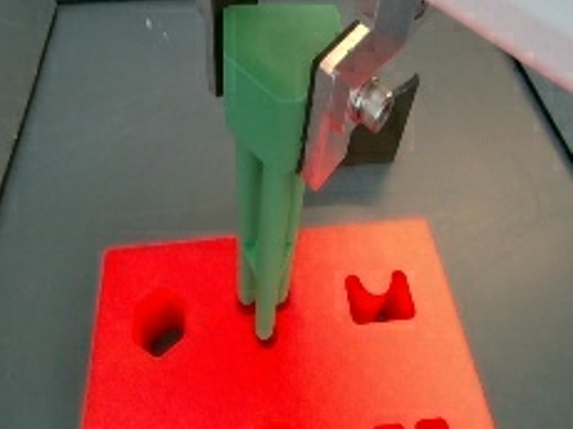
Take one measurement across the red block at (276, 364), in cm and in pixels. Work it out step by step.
Physical size ≈ 22.5 cm
Opposite edges: (93, 364), (472, 364)
Apparent size = 472 - 93 = 379 px
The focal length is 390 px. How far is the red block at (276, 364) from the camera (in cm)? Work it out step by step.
Distance from the camera = focal length · physical size / apparent size = 390 · 22.5 / 379 = 23.2 cm
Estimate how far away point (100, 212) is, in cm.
34.2
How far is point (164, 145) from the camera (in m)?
0.38
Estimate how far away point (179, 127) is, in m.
0.39
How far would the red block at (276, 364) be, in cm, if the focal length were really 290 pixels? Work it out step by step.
Distance from the camera = focal length · physical size / apparent size = 290 · 22.5 / 379 = 17.2 cm
